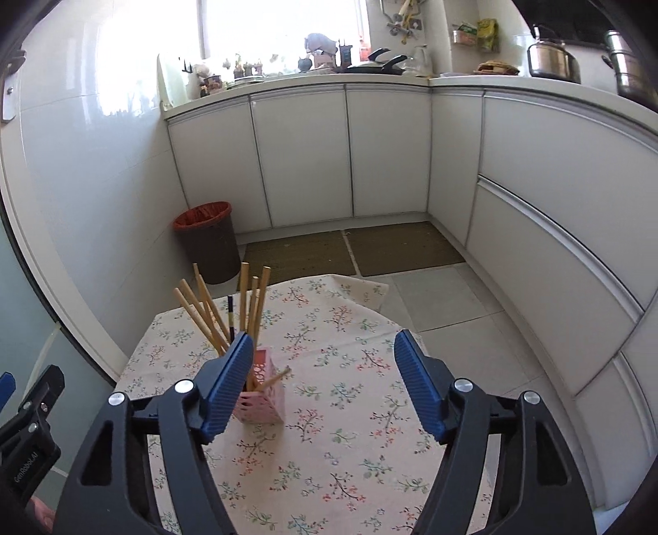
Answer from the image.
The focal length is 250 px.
Query: Find the depth of the point at 406,198. Round it. Say it as you would aloud.
Result: One hundred twenty-one centimetres.
Query: Need the closer of the point at 500,233 and the point at 218,293 to the camera.
Result: The point at 500,233.
Query: Depth to the point at 386,160, please. Round it. Say it as you would aloud.
Result: One hundred seven centimetres.
Query: Give an estimate of the distance between the point at 218,293 and the point at 199,228. Round it. Say it as you would aloud.
Result: Twenty-nine centimetres.
Query: Range to the point at 354,135? Round it. Say it as you would aloud.
Result: Ninety-nine centimetres.
